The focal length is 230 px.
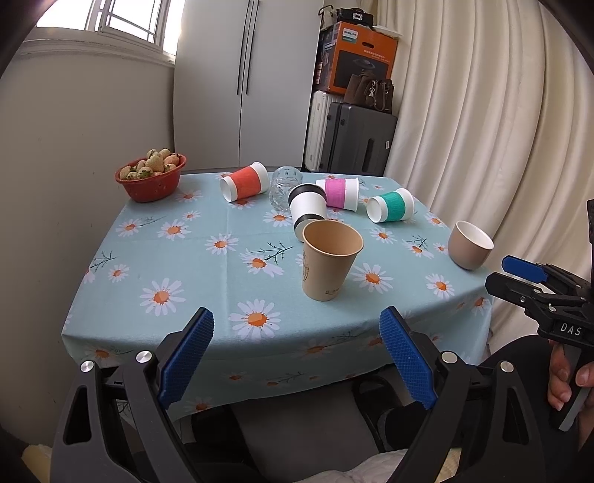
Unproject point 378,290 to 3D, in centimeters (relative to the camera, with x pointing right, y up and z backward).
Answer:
(11.7, -6.0, -31.8)

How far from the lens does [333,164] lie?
1.362 m

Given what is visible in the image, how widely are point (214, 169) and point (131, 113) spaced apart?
0.902m

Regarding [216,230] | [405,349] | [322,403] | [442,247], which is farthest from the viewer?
[322,403]

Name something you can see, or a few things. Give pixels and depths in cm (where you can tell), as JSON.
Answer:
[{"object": "curtain", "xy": [483, 130]}, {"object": "green-banded cup", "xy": [392, 205], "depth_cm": 44.0}, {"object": "brown paper cup", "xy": [329, 260], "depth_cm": 23.9}, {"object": "beige mug", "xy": [469, 250], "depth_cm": 34.5}, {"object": "orange box", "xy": [356, 61], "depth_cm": 105.9}, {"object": "daisy tablecloth", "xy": [208, 268], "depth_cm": 31.4}]

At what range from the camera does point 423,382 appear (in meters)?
0.062

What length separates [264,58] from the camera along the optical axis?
115.5cm

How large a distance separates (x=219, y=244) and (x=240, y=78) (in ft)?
4.803

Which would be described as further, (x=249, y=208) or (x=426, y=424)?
(x=249, y=208)

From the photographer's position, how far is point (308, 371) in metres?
0.332

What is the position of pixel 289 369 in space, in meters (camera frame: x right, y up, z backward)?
(-0.013, -0.176, -0.303)

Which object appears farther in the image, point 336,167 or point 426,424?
point 336,167

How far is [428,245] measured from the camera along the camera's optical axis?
0.432 meters

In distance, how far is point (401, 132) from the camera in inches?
45.39

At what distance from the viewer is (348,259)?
24.1 cm

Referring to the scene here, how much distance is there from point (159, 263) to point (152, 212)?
0.173 m

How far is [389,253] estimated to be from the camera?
391 mm

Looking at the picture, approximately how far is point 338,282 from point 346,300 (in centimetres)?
4.1
